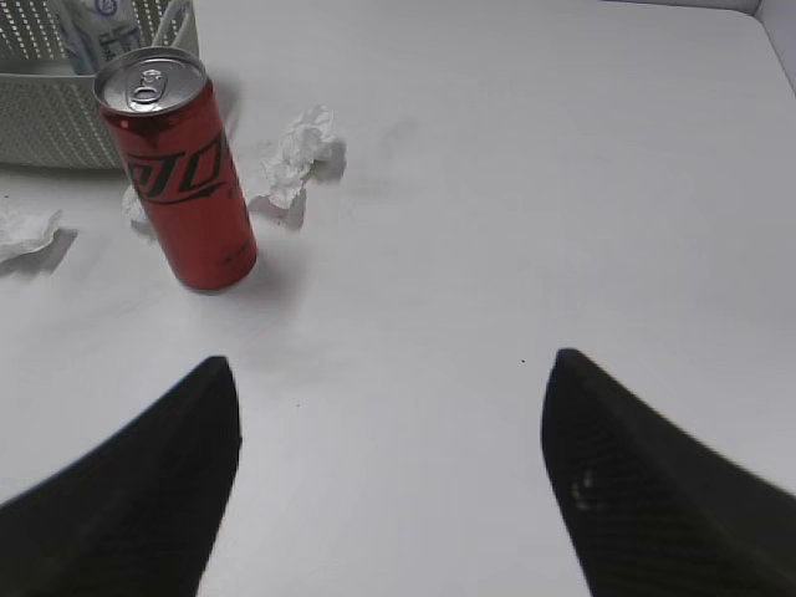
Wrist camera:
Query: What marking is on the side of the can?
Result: The can has dark stylised lettering printed across its red side.
Query: Work out how much the end effector should move sideways and vertically to point at the basket at [50, 118]. I need it in meters.
Result: Move 0.216 m to the left and 0.001 m up.
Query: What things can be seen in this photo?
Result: A red drink can, some crumpled white tissues and a basket with something inside are on a white table, with two dark gripper fingers in front.
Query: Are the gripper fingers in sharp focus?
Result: No, the dark gripper fingers at the bottom look blurry.
